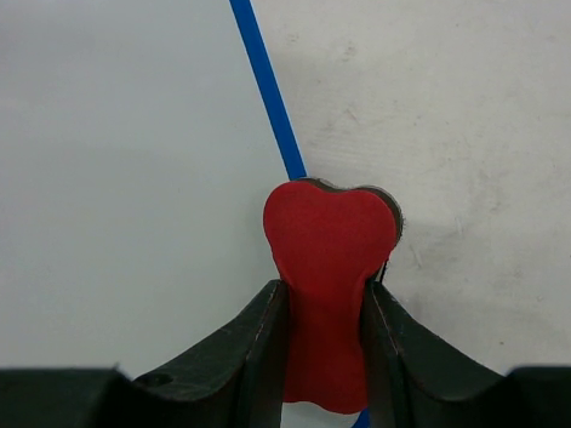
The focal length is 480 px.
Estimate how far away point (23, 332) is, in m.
0.226
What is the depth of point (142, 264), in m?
0.230
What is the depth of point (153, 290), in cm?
22.7
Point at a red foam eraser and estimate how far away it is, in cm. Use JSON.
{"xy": [332, 238], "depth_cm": 13.4}
